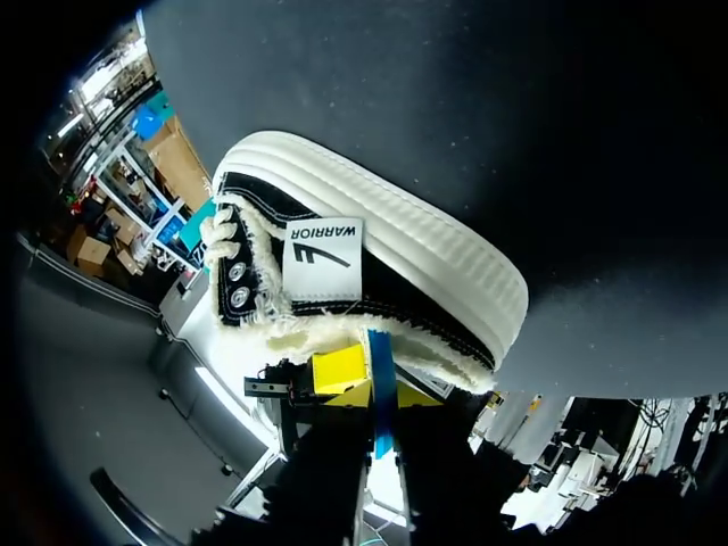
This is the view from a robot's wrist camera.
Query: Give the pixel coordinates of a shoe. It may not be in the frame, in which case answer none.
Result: [375, 267]
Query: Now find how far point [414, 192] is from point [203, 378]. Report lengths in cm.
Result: 307.3
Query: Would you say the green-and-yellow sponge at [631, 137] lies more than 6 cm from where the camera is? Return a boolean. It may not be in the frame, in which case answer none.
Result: none
